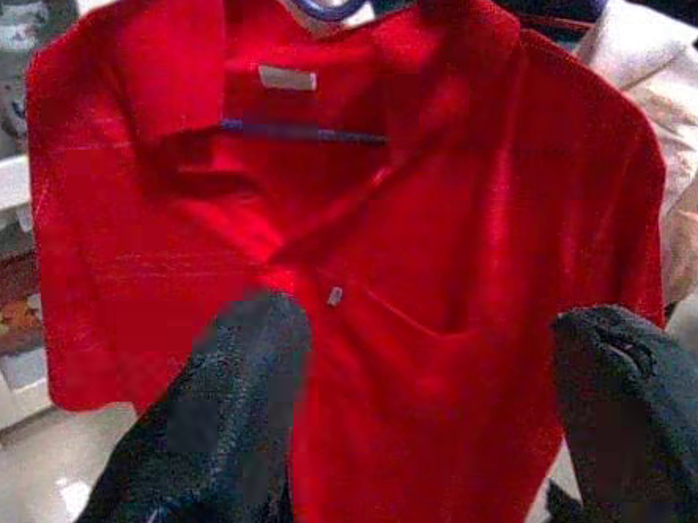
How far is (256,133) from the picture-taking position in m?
0.35

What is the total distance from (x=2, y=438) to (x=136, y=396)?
667 mm

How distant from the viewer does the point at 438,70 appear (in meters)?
0.31

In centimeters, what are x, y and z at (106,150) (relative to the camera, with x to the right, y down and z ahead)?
(-13.5, -6.2, 36.3)

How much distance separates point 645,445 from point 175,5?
0.30 m

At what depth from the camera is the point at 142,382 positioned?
0.45 m

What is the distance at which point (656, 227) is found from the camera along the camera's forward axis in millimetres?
321

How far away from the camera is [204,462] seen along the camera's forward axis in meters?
0.06

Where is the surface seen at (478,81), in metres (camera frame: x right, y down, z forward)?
(0.064, -0.089, 0.315)

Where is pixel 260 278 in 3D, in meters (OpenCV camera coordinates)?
(-0.053, 0.010, 0.392)

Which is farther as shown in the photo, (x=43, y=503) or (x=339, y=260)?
(x=43, y=503)

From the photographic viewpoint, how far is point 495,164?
13.16 inches

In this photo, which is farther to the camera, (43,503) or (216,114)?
(43,503)

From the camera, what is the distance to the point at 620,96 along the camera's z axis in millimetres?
304

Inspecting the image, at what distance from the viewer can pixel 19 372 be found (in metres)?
0.99

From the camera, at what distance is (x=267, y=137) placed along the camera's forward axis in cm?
35.2

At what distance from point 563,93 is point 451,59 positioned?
0.06 m

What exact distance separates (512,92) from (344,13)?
92mm

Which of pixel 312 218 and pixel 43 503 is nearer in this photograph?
pixel 312 218

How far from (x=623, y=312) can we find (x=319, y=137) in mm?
272

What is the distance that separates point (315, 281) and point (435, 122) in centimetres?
12.7
